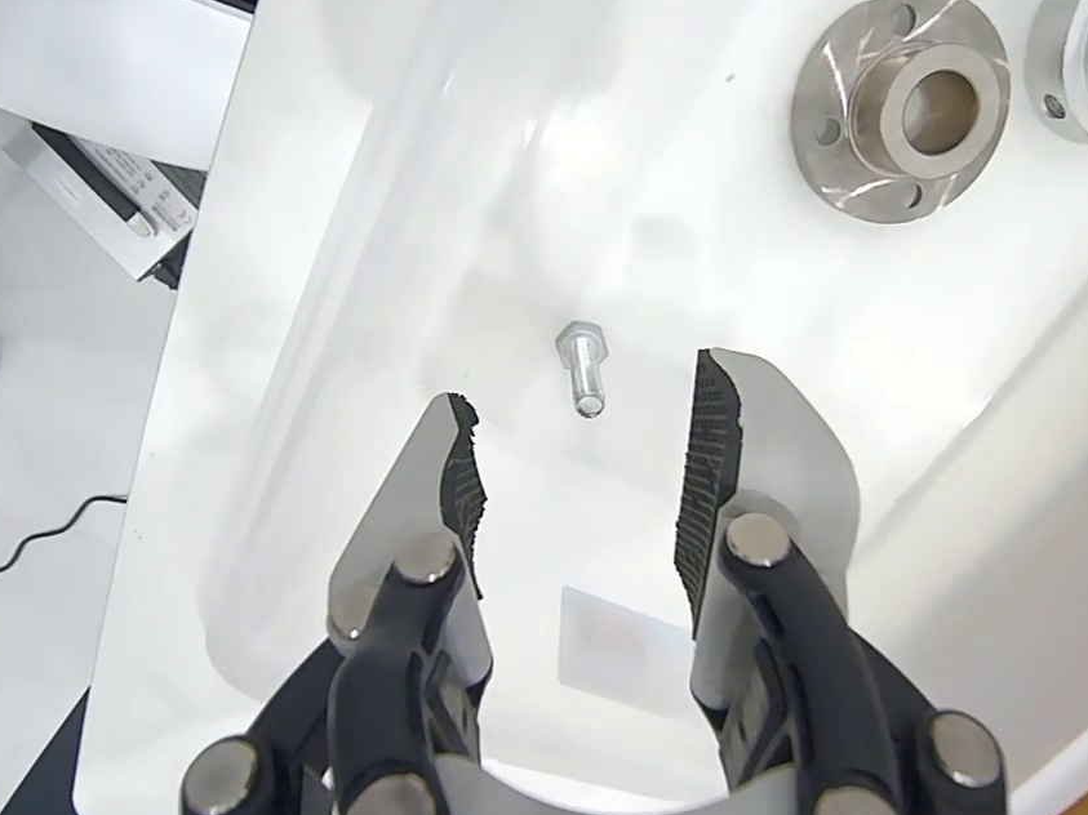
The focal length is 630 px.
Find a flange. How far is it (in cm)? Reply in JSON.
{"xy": [898, 127], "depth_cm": 14.1}
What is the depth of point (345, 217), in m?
0.163
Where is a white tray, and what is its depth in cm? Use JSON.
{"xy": [363, 176], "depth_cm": 15.9}
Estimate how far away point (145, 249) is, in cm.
67.5
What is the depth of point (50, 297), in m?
0.794
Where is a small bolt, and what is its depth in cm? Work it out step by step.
Pixel: (585, 372)
Endpoints: (574, 322), (601, 412)
Span in pixels = √((601 - 574)² + (412 - 322)²) = 94 px
Real span ≈ 2.7 cm
Depth = focal length × real span / span in pixels = 630 × 2.7 / 94 = 18.1 cm
